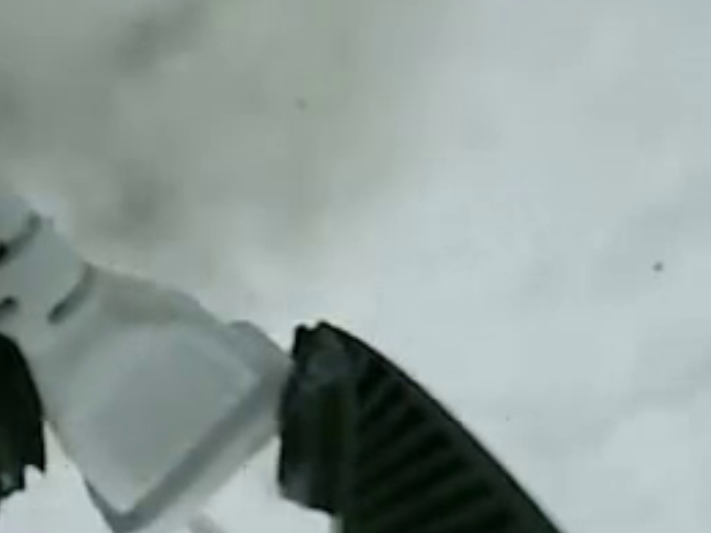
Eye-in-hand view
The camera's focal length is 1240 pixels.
Of the white two-prong plug located at column 135, row 416 and the spot at pixel column 430, row 364, the one with the larger depth is the spot at pixel column 430, row 364.
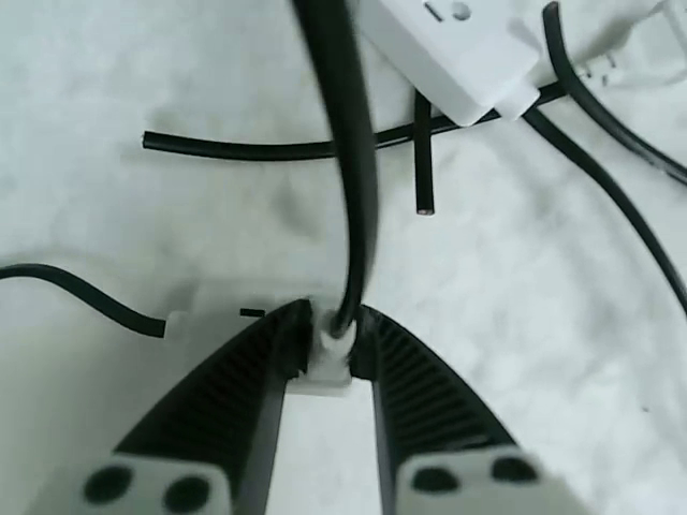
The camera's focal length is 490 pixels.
Of the spot at pixel column 134, row 231 and the socket located at column 451, row 42, the one with the larger depth is the spot at pixel column 134, row 231.
